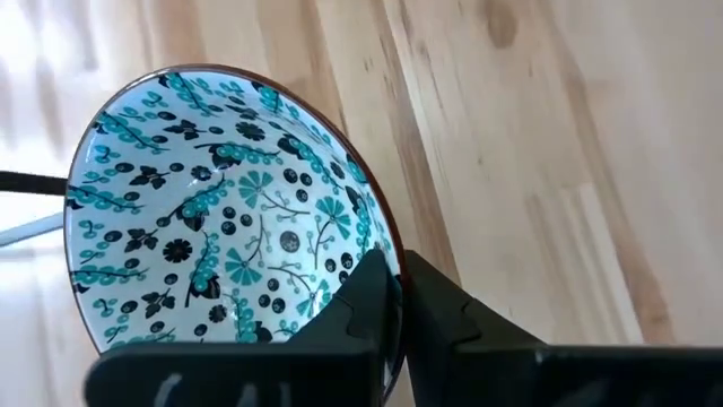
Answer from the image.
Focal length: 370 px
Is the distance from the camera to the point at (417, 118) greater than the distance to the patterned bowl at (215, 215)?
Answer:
yes
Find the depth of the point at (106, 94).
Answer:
28.6 centimeters
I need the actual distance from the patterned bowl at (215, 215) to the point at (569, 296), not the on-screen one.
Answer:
19.4 centimeters
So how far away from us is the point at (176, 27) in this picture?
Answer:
27.7 centimeters
